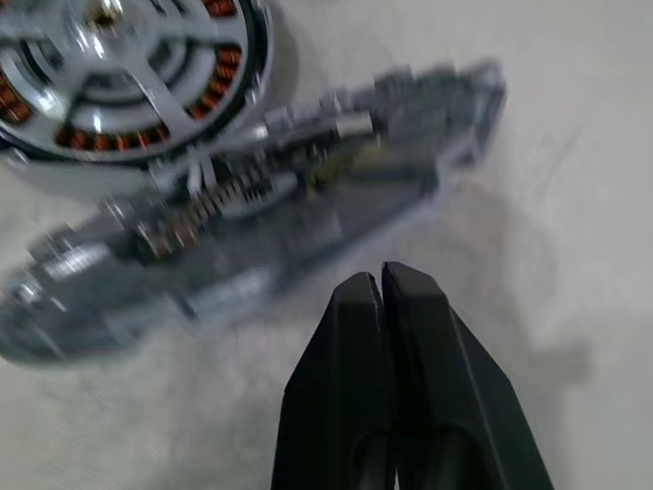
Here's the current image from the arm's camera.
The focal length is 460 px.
(1) Please report the distance between the lens and the spoked rotor seen at (120, 50).
Solution: The depth of the spoked rotor seen at (120, 50) is 5.2 inches.
(2) Please report the distance between the lens and the spot at pixel (357, 0).
Solution: The depth of the spot at pixel (357, 0) is 7.4 inches.
(3) Please report the distance between the lens and the spot at pixel (147, 96).
Solution: The depth of the spot at pixel (147, 96) is 5.1 inches.
(4) Please report the distance between the lens and the spot at pixel (478, 391).
Solution: The depth of the spot at pixel (478, 391) is 2.4 inches.
(5) Please report the distance between the lens and the spot at pixel (216, 398).
Solution: The depth of the spot at pixel (216, 398) is 5.5 inches.
(6) Please report the distance between the lens and the spot at pixel (162, 372).
Solution: The depth of the spot at pixel (162, 372) is 5.4 inches.
